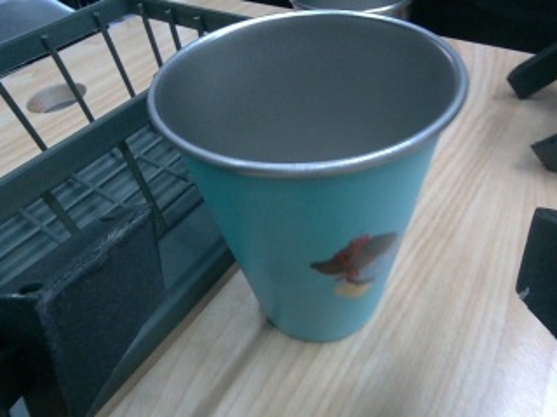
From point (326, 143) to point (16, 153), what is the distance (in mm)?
254

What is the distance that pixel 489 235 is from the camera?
19.2 centimetres

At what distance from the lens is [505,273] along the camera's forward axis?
176mm

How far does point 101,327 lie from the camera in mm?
70

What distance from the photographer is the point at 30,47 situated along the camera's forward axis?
172mm

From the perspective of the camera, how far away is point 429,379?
149mm

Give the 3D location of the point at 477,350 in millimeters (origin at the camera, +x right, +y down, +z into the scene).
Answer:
(85, 60, 154)

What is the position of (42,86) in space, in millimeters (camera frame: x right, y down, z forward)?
(-217, -113, 363)

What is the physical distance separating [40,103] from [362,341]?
351mm

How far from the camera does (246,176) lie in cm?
8.4

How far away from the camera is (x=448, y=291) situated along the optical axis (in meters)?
0.174

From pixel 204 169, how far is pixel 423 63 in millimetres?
73

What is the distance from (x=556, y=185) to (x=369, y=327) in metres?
0.146

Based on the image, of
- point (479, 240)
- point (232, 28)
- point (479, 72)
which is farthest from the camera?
point (479, 72)

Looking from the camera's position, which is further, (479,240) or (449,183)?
(449,183)

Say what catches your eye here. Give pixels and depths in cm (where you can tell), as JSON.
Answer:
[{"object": "teal cup", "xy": [319, 174], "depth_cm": 7.7}, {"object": "wire basket", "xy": [40, 164]}]

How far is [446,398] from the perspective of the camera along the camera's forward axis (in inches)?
5.64

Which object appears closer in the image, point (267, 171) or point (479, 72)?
point (267, 171)
